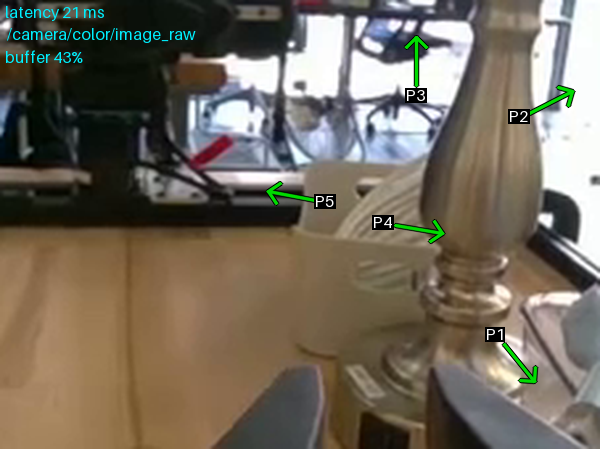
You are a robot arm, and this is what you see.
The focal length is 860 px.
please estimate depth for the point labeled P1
17.6 inches
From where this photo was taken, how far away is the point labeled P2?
181.4 inches
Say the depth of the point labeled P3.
177.2 inches
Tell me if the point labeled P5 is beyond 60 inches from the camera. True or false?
false
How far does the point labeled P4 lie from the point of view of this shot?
16.5 inches
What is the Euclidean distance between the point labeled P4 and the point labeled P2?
175.9 inches
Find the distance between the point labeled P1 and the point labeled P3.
165.8 inches
